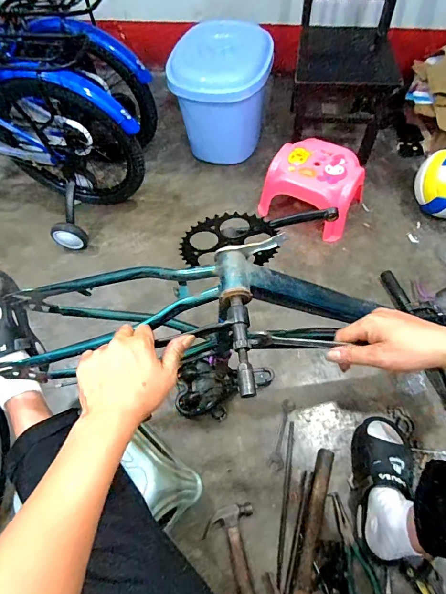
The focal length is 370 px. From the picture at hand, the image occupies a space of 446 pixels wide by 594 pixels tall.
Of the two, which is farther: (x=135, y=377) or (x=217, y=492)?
(x=217, y=492)

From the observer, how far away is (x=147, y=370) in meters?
0.403

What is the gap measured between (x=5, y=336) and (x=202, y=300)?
42.6 cm

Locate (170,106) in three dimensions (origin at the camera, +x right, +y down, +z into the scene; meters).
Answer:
(-0.218, -0.789, 1.511)

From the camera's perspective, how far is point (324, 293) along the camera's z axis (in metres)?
0.563

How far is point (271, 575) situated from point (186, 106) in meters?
1.279

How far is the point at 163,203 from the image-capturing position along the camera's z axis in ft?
4.234

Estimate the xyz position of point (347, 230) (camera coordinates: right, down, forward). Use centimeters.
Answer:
(40.9, -21.9, 119.8)

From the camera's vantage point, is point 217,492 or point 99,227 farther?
point 99,227

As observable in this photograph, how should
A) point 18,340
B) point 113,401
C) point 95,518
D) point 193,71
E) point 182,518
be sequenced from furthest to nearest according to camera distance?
point 193,71 > point 182,518 > point 18,340 > point 113,401 > point 95,518

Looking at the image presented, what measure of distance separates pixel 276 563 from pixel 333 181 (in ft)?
3.072

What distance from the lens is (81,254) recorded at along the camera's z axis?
1.187 metres

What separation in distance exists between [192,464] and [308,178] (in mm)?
826

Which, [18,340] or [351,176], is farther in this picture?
[351,176]

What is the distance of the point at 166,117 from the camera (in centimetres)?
151.0

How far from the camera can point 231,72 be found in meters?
1.141

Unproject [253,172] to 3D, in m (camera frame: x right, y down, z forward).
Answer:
(0.113, -0.464, 1.355)

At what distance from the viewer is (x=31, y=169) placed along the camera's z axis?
3.803 ft

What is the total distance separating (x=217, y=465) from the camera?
846 mm

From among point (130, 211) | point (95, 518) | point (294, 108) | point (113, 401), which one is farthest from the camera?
point (294, 108)

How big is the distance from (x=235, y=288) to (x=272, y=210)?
86.1 cm

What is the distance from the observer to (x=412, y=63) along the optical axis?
1.296 m

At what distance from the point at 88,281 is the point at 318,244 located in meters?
0.743
